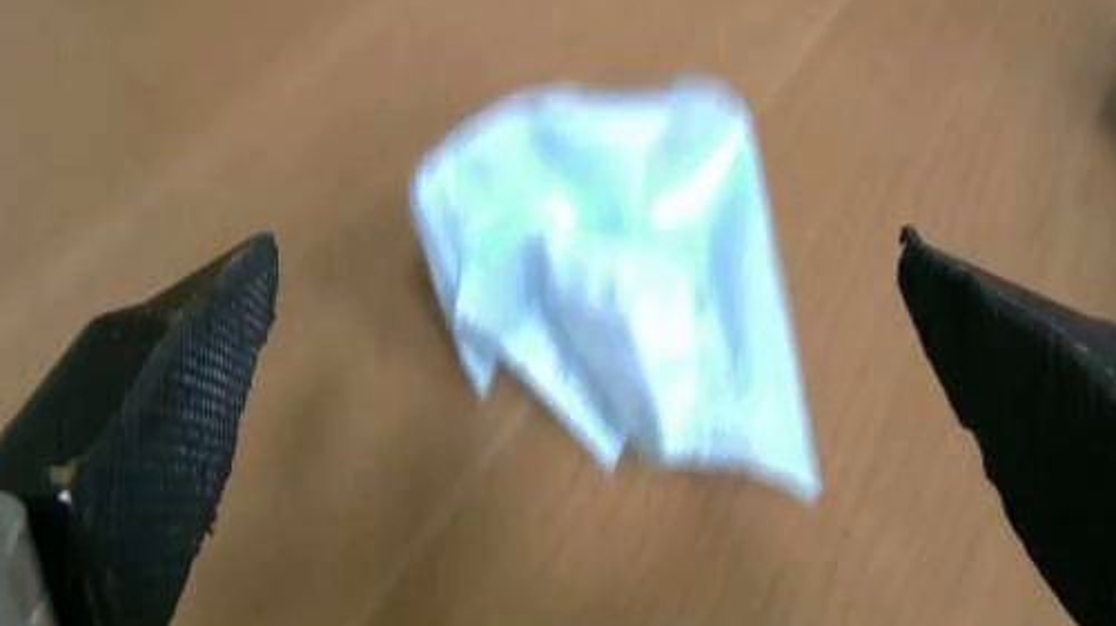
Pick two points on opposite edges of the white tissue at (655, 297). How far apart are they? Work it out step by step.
Real span ≈ 10.5 cm
Opposite edges: (455, 336), (781, 273)
Span in the image = √((781 - 455)² + (336 - 273)²) = 332 px
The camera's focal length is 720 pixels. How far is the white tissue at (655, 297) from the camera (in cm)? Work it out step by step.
Depth = focal length × real span / span in the image = 720 × 10.5 / 332 = 22.8 cm
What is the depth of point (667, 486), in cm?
21.4
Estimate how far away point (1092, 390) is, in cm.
8.0
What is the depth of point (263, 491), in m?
0.21
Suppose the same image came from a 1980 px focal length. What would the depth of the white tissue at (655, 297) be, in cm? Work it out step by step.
Depth = focal length × real span / span in the image = 1980 × 10.5 / 332 = 62.6 cm
